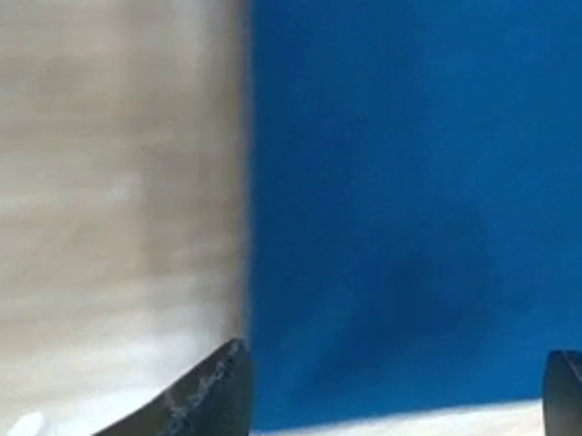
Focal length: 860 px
Measured from the camera, the point at (275, 147) is 0.17m away.
The point at (546, 223) lies at roughly 0.18m from the camera.
The distance separating the point at (35, 360) and the point at (27, 182) is roughly 0.04m.
Relative to the camera, the point at (97, 312) sits at a depth of 0.17m.
The point at (275, 147) and the point at (264, 280) are 0.03m apart.
